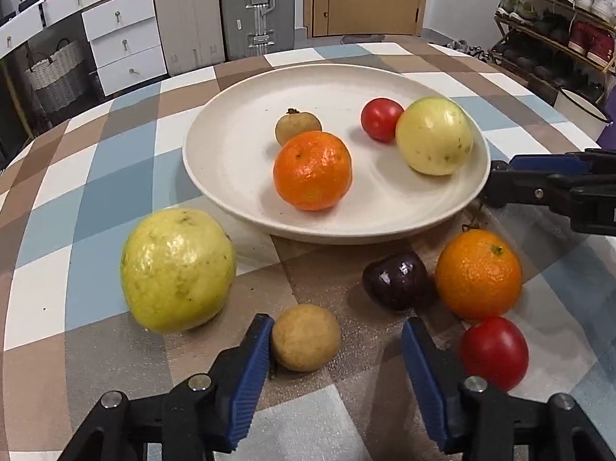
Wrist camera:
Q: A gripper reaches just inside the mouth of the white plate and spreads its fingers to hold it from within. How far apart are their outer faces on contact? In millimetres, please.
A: 191
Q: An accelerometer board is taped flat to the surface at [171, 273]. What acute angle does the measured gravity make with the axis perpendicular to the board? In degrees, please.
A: 39
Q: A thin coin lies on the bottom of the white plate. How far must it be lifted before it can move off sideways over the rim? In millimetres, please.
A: 25
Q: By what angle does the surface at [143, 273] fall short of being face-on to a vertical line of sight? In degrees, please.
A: 30
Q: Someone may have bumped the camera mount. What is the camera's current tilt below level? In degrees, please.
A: 50
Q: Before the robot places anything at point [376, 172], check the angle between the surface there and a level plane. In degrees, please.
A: 1
